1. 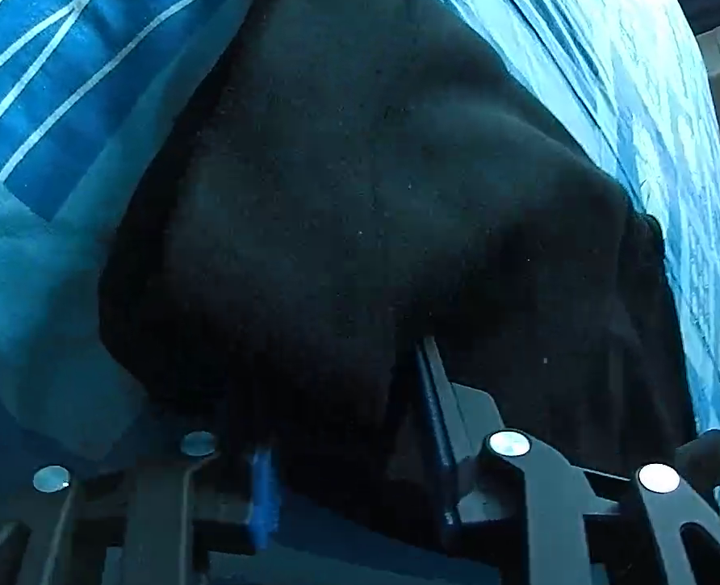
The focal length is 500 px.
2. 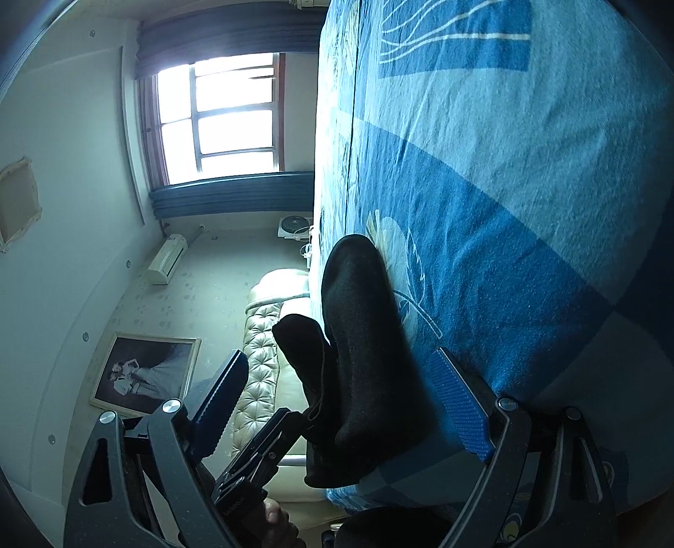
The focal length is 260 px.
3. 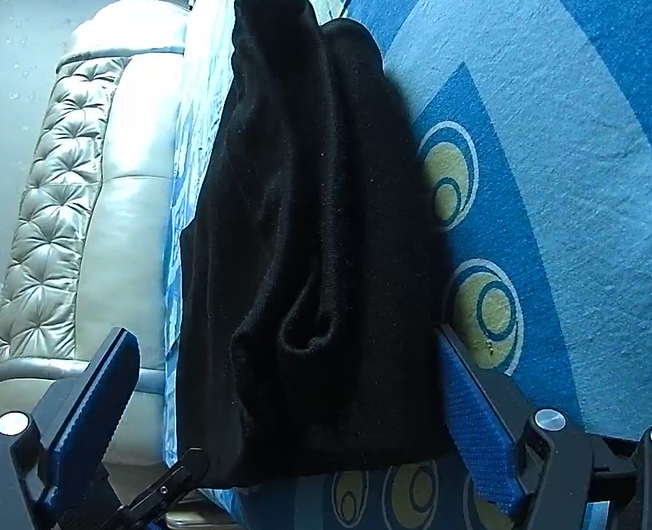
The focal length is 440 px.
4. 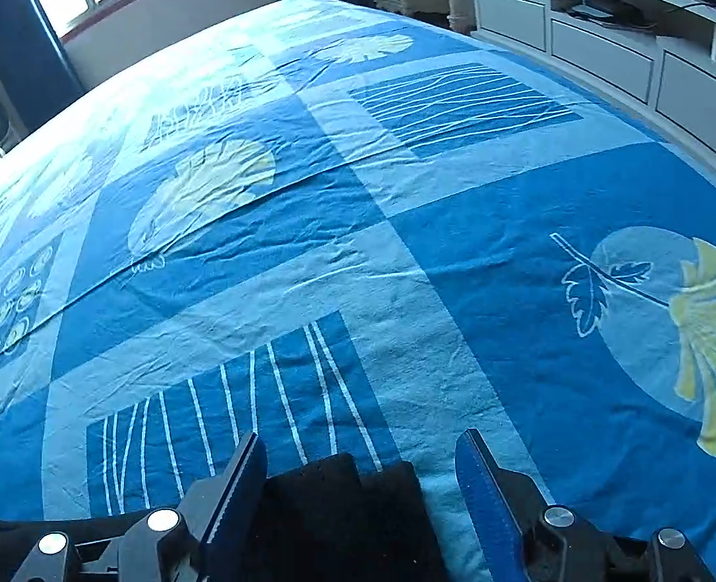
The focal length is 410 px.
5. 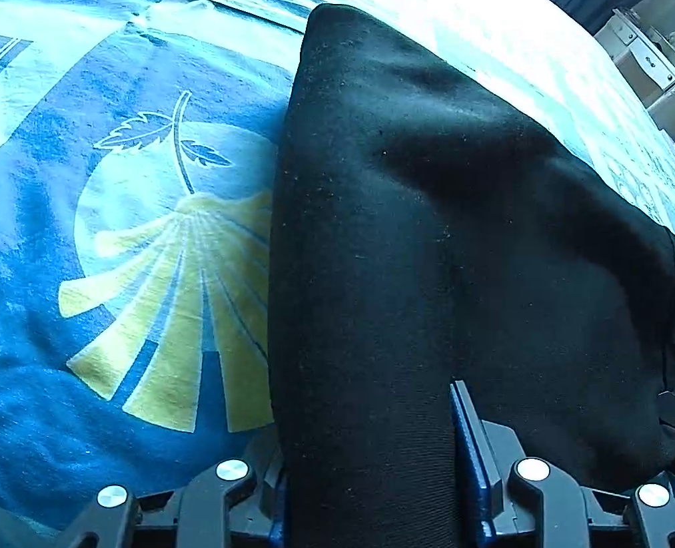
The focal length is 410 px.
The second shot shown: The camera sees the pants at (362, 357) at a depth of 152 mm.
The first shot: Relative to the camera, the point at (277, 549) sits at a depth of 133 mm.
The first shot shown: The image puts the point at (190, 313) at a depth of 83 mm.
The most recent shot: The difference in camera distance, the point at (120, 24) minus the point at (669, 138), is -1445 mm.
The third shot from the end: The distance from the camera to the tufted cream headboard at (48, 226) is 1202 mm.
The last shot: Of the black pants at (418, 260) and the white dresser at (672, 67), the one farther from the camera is the white dresser.
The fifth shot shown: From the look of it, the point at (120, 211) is 139 mm from the camera.
